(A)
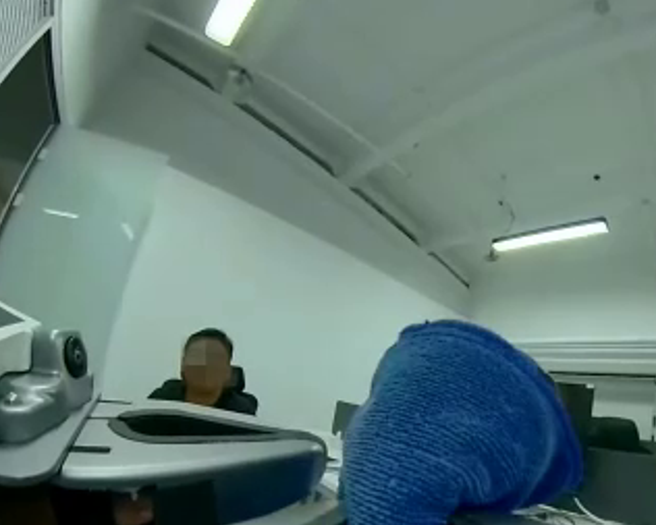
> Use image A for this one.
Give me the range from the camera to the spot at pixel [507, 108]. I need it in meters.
About 2.31 m.
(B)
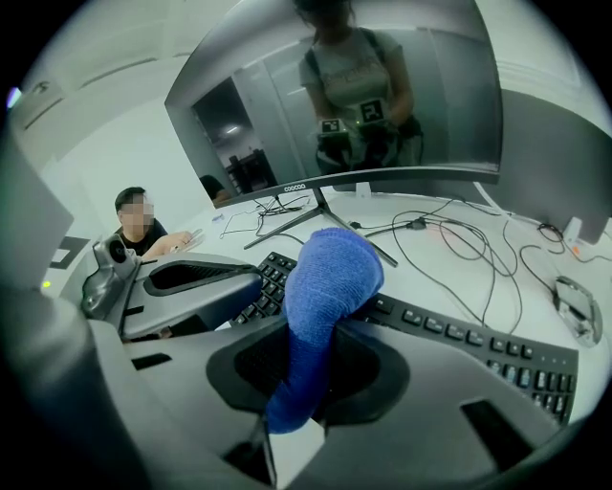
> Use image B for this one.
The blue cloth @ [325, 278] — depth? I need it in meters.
About 0.08 m.
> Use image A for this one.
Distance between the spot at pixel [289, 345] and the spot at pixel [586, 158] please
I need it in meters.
About 3.17 m.
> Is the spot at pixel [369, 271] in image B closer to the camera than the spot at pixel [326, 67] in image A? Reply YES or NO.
YES.
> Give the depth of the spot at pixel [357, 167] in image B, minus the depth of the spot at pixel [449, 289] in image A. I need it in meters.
-4.22 m.
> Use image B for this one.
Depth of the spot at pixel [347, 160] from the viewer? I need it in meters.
About 0.18 m.
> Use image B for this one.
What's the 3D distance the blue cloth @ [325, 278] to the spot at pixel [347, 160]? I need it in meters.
About 0.18 m.
